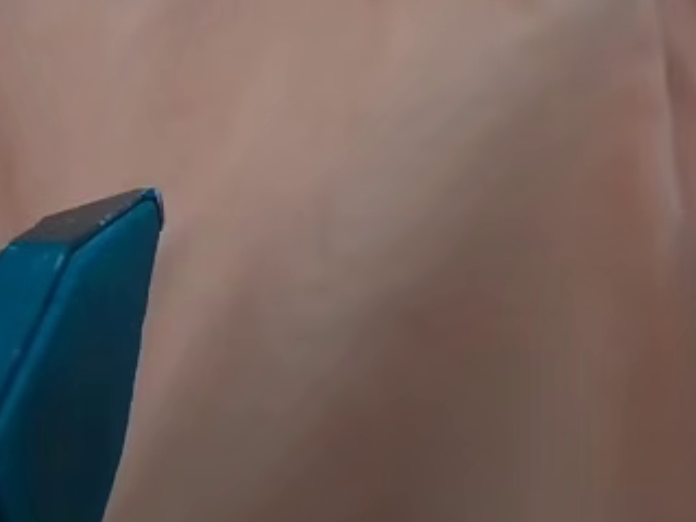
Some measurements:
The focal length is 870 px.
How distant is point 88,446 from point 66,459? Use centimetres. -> About 0.5 cm apart.
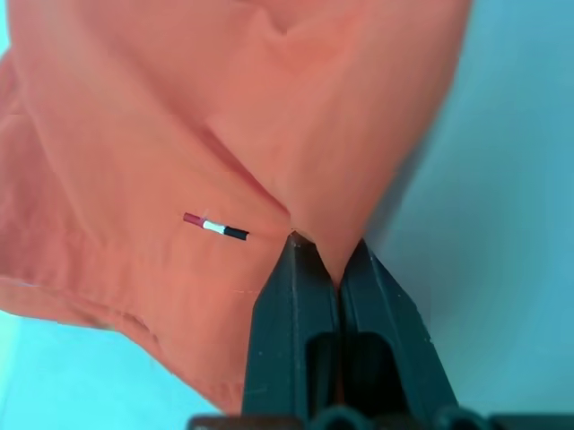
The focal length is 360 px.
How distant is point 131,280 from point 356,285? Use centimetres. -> About 9.3 cm apart.
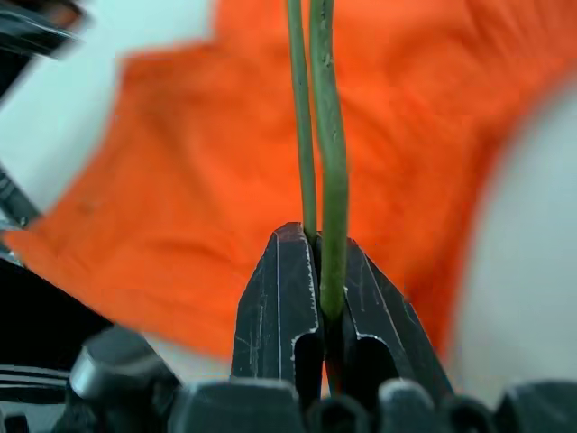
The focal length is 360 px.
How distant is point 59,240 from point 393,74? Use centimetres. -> About 27.5 cm apart.
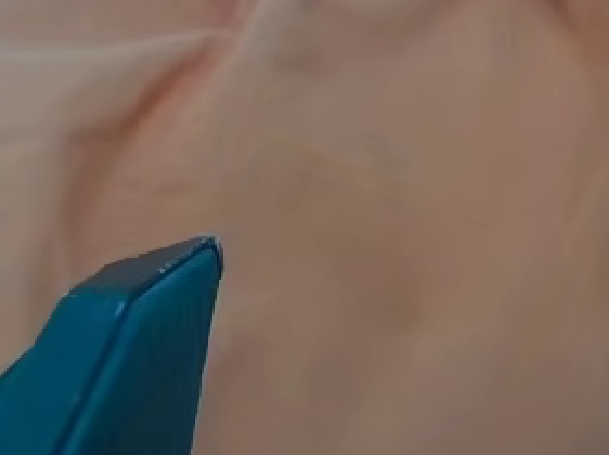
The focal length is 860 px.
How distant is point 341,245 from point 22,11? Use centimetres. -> About 9.0 cm apart.
